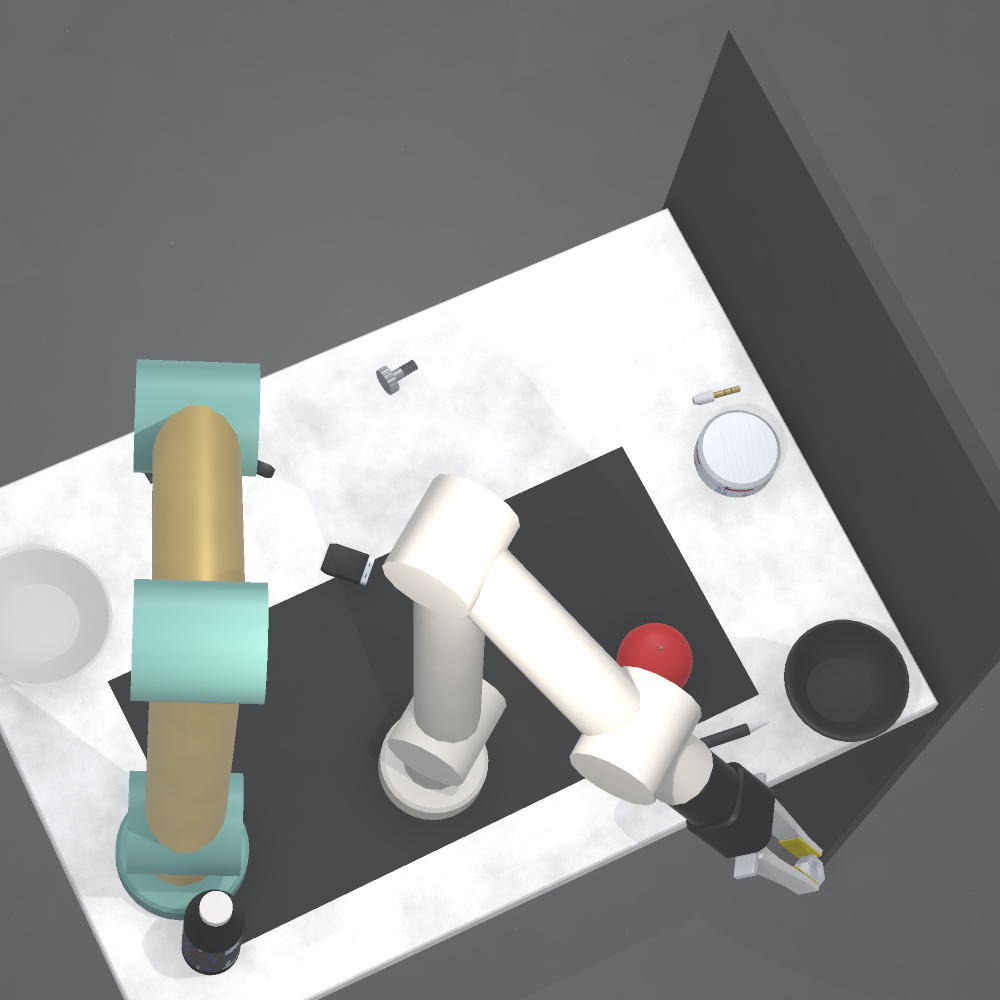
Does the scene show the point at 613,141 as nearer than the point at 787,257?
No

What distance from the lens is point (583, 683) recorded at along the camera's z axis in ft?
9.079

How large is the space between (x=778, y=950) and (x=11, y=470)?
3.582ft

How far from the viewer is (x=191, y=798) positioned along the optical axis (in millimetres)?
2930

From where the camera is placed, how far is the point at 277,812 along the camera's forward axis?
3.274m

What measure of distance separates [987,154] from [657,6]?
47.2 centimetres

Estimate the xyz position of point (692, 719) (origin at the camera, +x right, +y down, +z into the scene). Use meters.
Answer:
(0.160, 0.183, 2.816)

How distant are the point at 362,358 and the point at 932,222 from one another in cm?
117.2

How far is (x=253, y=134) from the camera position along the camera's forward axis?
4.296 metres

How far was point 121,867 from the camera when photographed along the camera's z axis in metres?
3.204

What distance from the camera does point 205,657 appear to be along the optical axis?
2.616m

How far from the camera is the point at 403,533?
2724 millimetres

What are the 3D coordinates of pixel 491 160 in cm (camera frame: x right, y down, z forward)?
(-1.1, -43.4, 432.1)

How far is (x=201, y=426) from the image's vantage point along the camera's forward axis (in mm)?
2822

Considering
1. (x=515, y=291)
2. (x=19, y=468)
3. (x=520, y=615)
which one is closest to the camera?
(x=520, y=615)

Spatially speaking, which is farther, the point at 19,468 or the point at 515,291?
the point at 19,468

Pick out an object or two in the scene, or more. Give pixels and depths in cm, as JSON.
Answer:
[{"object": "bowl", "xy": [846, 680], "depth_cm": 337.9}, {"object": "can", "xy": [737, 453], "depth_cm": 341.4}]

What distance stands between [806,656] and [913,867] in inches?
30.54
